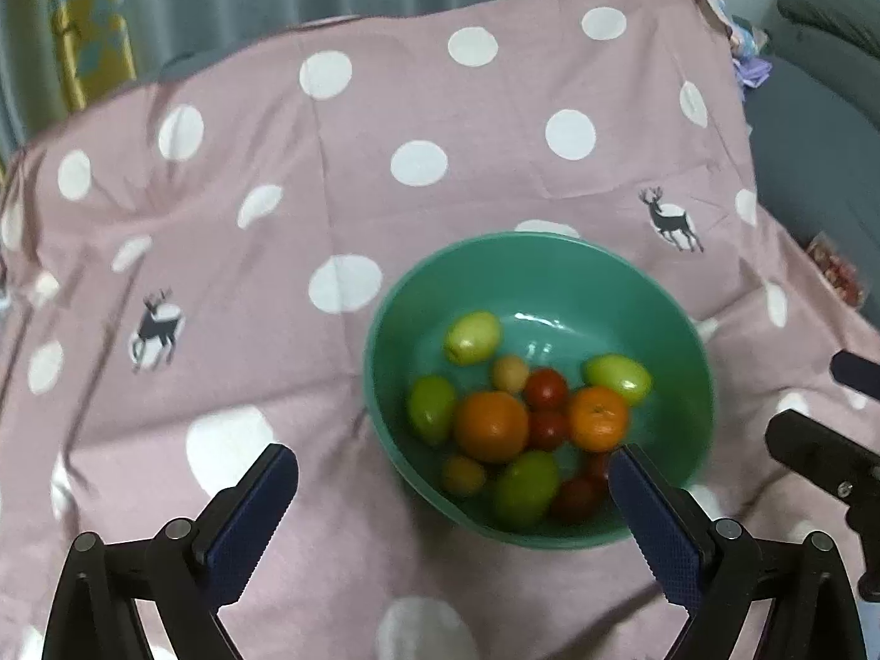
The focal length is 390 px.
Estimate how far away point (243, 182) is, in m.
0.409
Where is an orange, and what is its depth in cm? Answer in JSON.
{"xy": [490, 421], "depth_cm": 21.7}
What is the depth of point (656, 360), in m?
0.250
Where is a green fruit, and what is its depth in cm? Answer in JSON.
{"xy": [473, 336], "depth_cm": 26.7}
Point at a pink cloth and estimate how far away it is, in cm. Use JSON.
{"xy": [271, 189], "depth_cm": 40.6}
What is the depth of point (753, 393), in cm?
28.0
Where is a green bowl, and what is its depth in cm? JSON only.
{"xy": [567, 302], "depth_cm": 28.9}
